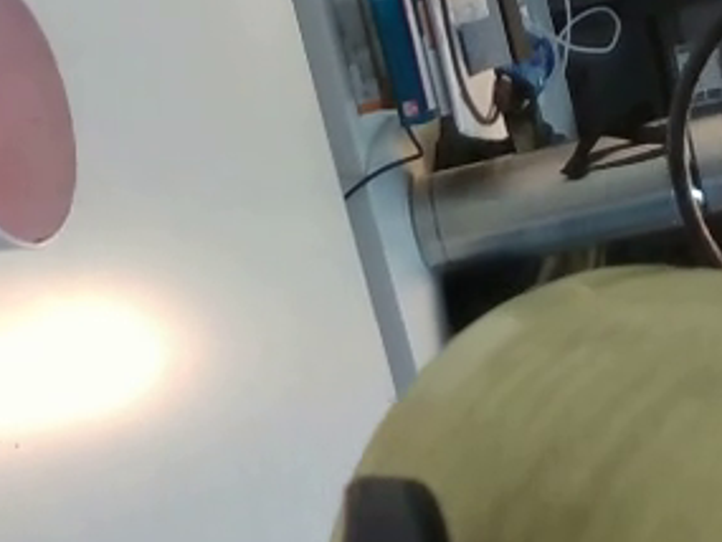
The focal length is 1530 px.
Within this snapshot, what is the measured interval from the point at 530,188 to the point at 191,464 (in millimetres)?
413

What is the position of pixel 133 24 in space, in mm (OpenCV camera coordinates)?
(-89, -97, 596)

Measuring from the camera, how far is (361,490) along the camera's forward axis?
4.36 inches

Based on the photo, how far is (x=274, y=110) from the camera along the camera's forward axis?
0.74 metres

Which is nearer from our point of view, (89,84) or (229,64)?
(89,84)

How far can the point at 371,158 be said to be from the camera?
0.86m

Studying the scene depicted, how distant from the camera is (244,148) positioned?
2.262ft

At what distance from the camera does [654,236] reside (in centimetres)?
95.8

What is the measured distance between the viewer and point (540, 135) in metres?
1.02

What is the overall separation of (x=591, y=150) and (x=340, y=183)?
7.15 inches

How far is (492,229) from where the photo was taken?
0.93m

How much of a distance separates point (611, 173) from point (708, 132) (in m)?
0.06

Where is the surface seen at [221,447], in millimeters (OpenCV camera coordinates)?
(-54, 68, 593)

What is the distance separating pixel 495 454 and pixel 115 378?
0.40 m

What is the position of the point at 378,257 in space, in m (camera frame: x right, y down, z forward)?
(0.010, -0.008, 0.846)

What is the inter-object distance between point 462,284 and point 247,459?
15.16 inches

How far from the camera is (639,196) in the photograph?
0.91 m

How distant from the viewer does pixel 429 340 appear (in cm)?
90.6

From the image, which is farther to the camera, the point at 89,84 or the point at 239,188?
the point at 239,188

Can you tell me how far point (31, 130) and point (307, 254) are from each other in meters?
0.40
